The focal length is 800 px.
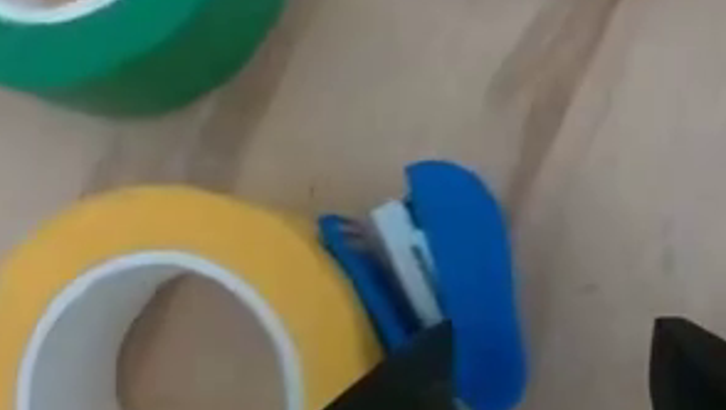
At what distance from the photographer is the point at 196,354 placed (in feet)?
0.449

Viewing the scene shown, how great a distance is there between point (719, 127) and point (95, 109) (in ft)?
0.331

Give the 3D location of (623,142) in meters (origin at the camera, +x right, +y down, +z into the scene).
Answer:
(0.042, -0.010, 0.125)

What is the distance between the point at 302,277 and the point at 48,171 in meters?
0.059

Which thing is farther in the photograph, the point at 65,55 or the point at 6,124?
the point at 6,124

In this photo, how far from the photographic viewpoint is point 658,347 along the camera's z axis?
99mm

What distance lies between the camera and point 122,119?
14.4cm

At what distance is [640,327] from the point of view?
0.399 ft

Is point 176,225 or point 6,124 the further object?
point 6,124

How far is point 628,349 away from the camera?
0.399ft

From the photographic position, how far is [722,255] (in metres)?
0.120

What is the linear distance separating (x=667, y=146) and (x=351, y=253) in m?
0.054

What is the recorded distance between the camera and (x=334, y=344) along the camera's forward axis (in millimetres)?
109

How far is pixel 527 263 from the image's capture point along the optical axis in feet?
0.416

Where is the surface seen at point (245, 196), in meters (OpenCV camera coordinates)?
(-0.019, -0.001, 0.138)

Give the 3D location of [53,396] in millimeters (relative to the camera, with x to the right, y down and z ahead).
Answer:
(-44, 28, 122)

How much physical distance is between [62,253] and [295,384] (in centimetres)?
3.8

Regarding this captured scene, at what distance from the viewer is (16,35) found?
0.123 meters

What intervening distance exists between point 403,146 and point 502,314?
1.42 inches

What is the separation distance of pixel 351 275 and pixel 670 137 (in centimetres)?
5.6

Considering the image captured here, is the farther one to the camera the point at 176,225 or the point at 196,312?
the point at 196,312
